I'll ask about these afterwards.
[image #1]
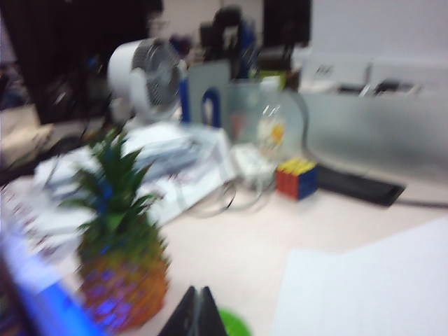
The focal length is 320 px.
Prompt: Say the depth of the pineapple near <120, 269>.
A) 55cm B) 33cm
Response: B

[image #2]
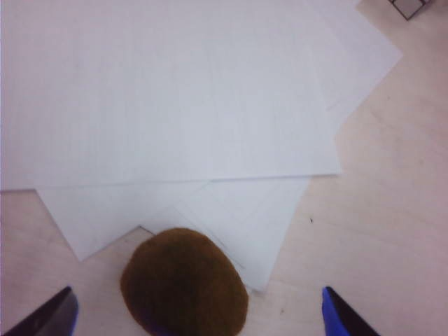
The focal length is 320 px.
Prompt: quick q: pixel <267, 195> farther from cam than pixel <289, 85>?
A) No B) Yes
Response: A

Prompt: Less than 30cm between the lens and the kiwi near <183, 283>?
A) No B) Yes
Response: B

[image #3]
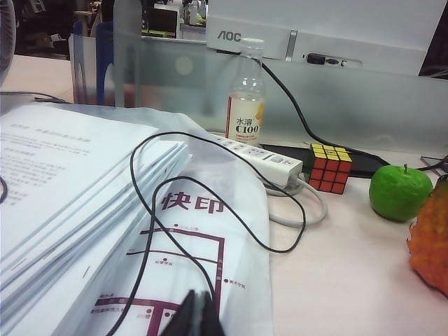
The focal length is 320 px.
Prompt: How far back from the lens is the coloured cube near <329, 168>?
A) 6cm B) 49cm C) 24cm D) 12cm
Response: B

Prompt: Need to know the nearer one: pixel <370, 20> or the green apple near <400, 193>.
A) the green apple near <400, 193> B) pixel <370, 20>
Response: A

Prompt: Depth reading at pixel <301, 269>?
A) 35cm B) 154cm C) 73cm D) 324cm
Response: A

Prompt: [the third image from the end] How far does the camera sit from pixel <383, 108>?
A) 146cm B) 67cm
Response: B

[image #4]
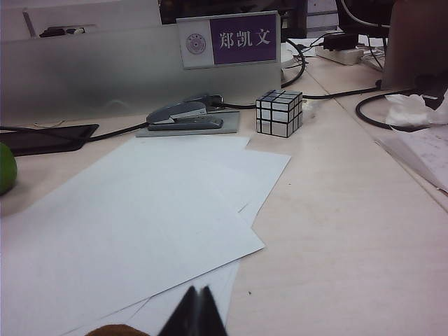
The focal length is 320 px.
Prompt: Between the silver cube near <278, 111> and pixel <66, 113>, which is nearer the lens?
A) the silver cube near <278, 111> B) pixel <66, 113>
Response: A

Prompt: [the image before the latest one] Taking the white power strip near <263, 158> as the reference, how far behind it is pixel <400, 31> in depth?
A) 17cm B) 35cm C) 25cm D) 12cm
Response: C

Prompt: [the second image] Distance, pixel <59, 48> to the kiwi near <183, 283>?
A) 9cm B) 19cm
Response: B

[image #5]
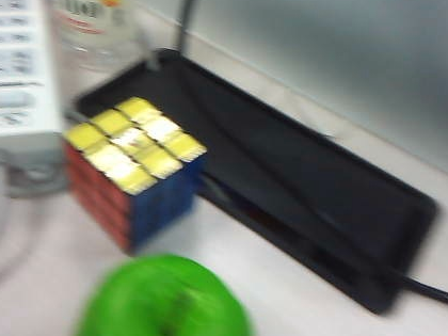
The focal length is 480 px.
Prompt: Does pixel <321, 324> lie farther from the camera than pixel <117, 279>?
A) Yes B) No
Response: A

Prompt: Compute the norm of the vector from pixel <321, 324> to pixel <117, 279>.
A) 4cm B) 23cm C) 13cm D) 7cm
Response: C

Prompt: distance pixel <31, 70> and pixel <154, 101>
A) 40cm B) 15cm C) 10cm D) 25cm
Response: C

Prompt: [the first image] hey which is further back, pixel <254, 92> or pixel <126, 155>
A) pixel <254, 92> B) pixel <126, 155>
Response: A

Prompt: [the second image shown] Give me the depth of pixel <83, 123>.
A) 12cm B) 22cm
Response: B

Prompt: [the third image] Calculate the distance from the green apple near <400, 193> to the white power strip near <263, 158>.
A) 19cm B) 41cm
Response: A

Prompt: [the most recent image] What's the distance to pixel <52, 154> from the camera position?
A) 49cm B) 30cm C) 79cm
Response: B

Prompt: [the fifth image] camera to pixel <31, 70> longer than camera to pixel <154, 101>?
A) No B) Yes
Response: A

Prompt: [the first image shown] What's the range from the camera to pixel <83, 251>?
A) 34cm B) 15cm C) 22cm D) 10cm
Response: A

